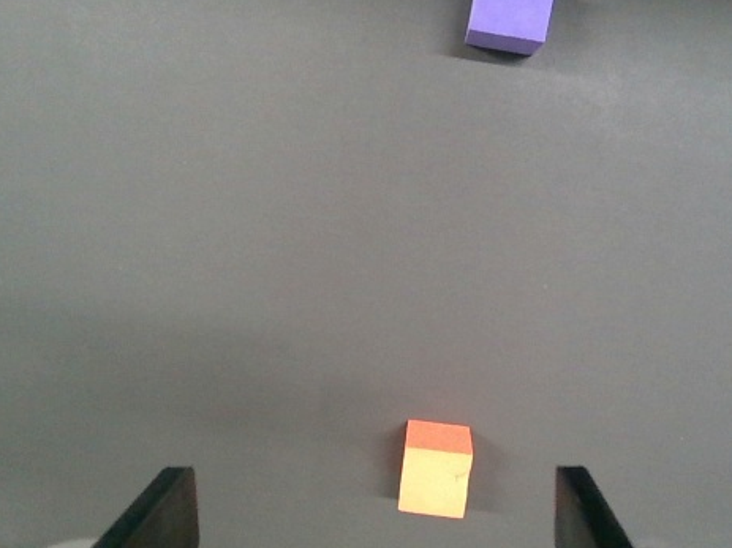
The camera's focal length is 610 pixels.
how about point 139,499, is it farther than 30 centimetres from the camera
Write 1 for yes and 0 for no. 0
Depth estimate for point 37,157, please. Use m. Around 0.589 metres.
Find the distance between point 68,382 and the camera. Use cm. Maybe 62.4 centimetres.
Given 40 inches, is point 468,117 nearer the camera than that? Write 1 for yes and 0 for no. 1
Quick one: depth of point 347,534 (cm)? It's about 62.0 centimetres away.
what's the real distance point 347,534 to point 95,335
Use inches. About 12.5 inches, straight-line.
